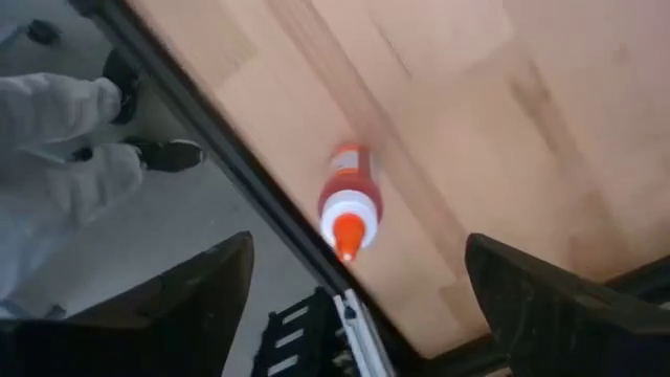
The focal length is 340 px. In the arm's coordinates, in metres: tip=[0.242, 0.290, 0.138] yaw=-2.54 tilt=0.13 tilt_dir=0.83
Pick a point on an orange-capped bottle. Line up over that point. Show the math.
Orange-capped bottle: at (348, 204)
Where the gripper would land: (375, 139)
Gap right in the image: about -0.011 m
Gap up in the image: about -0.008 m
Image right, in the arm's axes = (cos(yaw), sin(yaw)) = (cos(-2.54), sin(-2.54)) = (-0.824, -0.566)
Image up, in the arm's axes = (-sin(yaw), cos(yaw)) = (0.566, -0.824)
Move = gap right * image right + gap up * image up = -0.011 * (-0.824, -0.566) + (-0.008) * (0.566, -0.824) = (0.005, 0.013) m
Target = tip + move = (0.242, 0.290) + (0.005, 0.013) = (0.247, 0.303) m
Length of the move = sqrt(0.005^2 + 0.013^2) = 0.014 m
Already lined up (within 0.02 m)? 0.014 < 0.02, so yes
